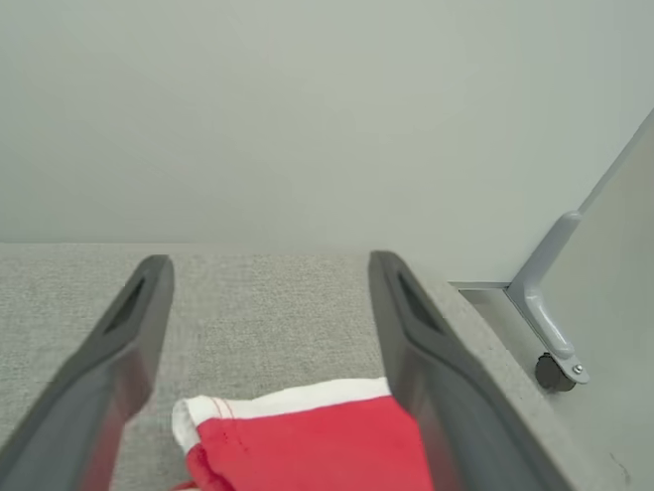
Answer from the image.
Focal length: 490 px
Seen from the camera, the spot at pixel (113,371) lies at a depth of 7.6 cm.
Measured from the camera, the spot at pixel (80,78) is 46.2 cm away.
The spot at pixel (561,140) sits 75.7 cm from the camera.
